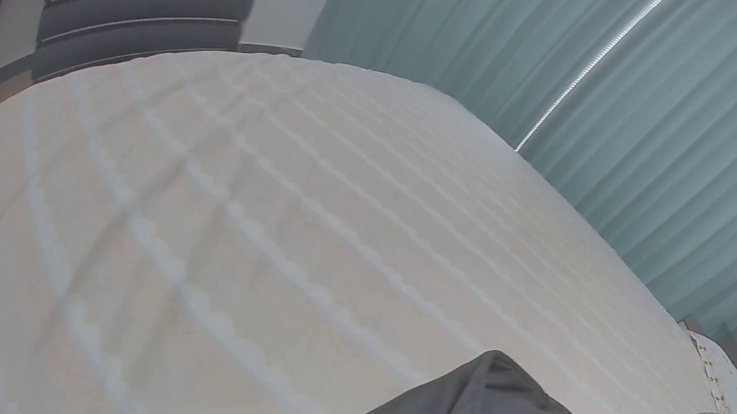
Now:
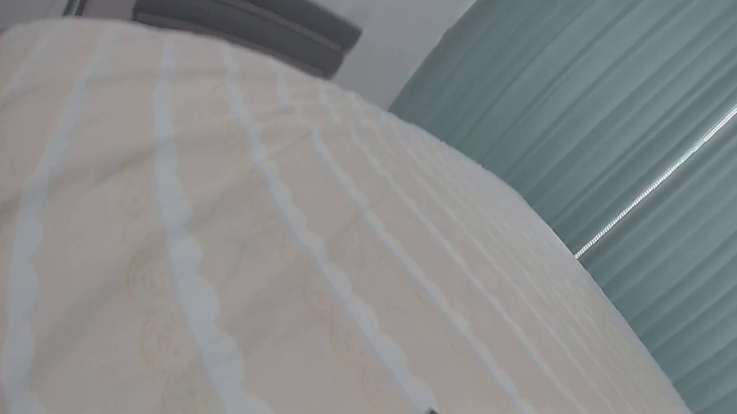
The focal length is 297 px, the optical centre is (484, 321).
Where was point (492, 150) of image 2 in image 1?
[424, 55]
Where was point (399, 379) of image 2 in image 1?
[359, 246]
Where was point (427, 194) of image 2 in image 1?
[359, 129]
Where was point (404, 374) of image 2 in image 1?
[361, 243]
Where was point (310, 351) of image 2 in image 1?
[312, 239]
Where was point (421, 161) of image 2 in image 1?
[351, 99]
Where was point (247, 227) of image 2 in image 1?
[259, 189]
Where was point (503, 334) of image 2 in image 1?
[425, 217]
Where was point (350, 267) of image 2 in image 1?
[320, 195]
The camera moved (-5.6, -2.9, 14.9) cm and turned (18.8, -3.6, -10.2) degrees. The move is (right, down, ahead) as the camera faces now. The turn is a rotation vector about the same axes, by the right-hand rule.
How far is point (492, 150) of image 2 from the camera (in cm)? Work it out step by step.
In image 1: (424, 55)
Lens distortion: too large to triangulate
Estimated depth ≈ 147.5 cm
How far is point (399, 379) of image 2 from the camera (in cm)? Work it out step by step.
In image 1: (359, 246)
Lens distortion: too large to triangulate
Estimated depth ≈ 14.9 cm
